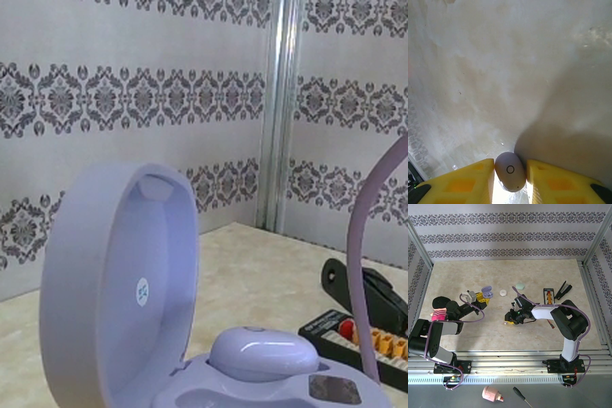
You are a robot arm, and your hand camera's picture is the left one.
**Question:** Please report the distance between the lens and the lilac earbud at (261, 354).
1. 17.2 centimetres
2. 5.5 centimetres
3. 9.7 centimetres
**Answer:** 3. 9.7 centimetres

